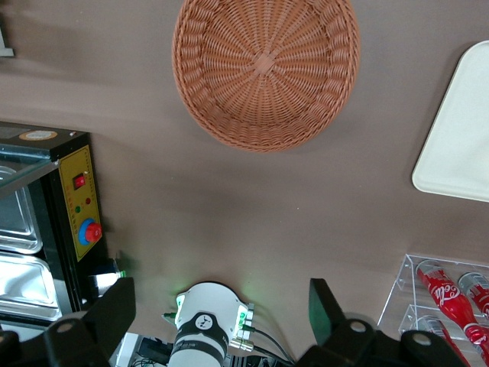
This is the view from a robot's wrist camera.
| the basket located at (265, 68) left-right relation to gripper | right |
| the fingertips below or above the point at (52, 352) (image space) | above |
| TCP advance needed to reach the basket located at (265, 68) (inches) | 14.9 |
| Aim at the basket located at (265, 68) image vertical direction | up |
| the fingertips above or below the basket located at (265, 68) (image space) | below |
